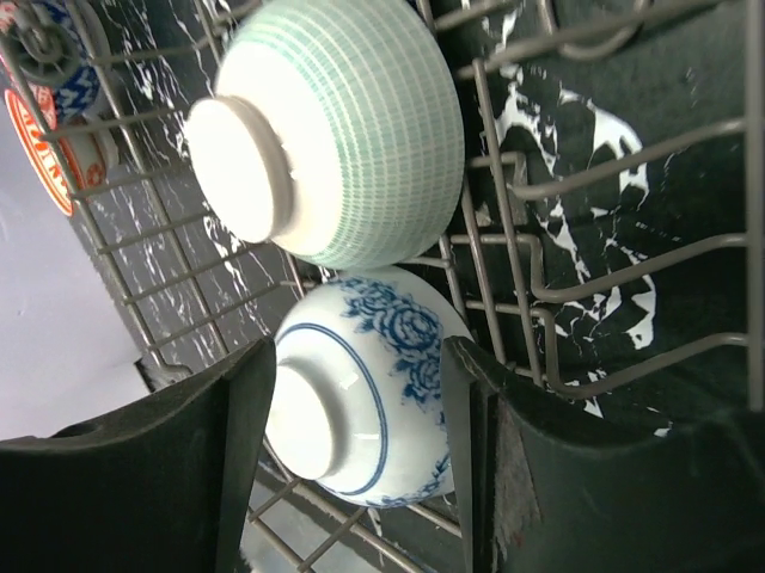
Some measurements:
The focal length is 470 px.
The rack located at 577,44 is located 10.7 centimetres from the end effector's fingertips.
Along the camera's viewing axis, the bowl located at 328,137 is 14.1 centimetres out.
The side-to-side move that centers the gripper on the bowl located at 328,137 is 0.8 centimetres left.
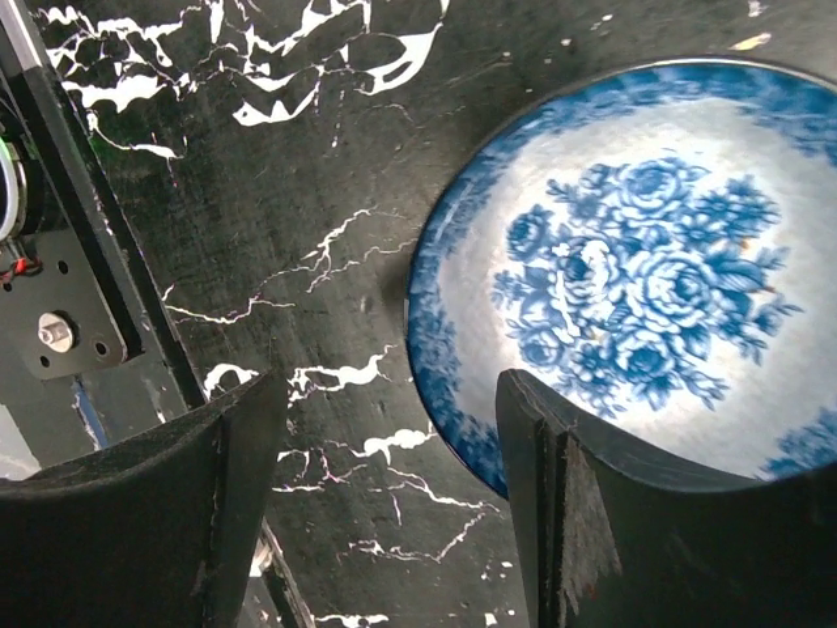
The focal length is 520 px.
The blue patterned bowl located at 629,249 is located 8.1 centimetres from the end effector's fingertips.
